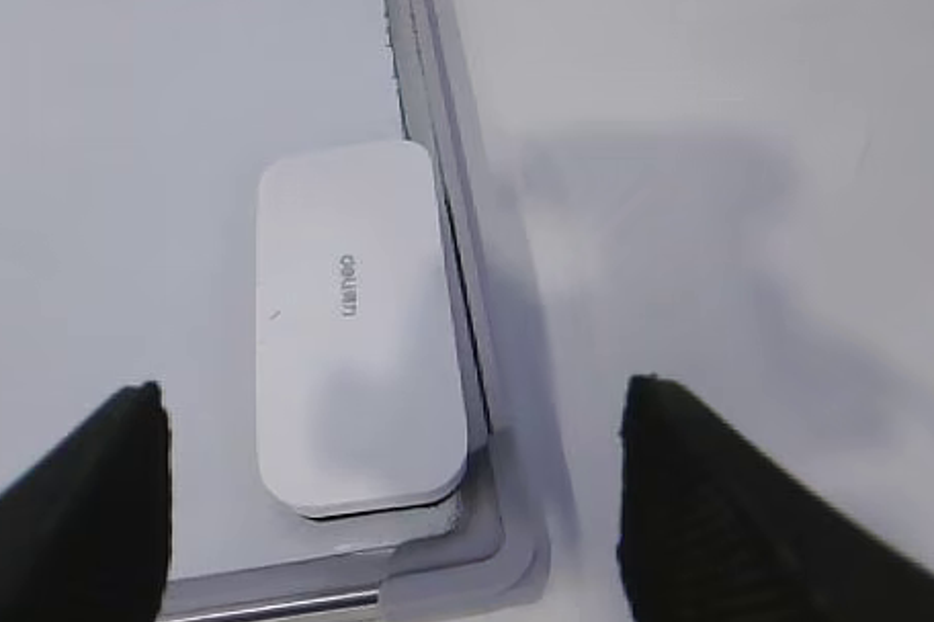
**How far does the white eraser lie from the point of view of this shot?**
29.2cm

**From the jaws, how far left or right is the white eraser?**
left by 0.8cm

